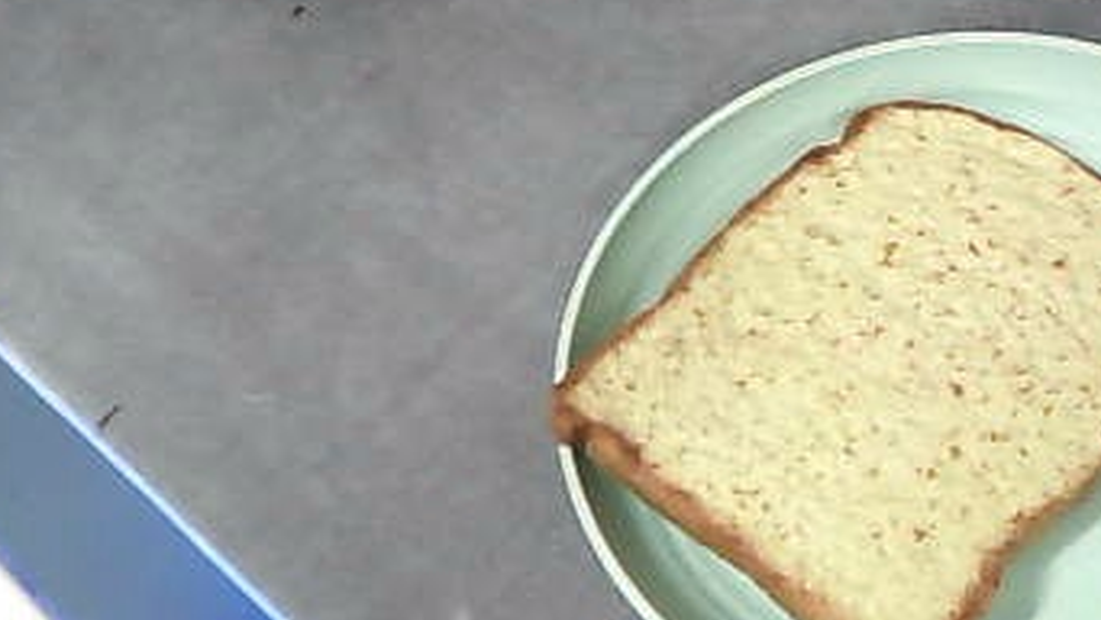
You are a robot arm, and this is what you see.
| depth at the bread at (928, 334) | 36.2 cm |
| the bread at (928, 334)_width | 10.9 cm |
